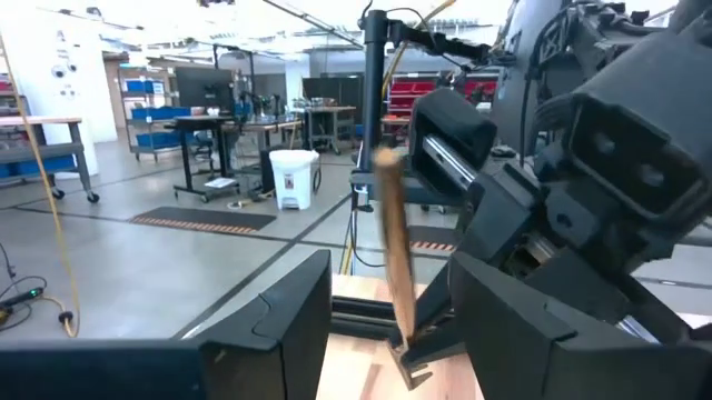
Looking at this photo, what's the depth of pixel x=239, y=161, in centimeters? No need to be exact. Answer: about 500 cm
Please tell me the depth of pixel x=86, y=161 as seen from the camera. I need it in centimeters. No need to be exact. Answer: about 412 cm
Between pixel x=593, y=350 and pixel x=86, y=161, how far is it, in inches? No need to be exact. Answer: about 204 in
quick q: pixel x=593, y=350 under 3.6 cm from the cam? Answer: no
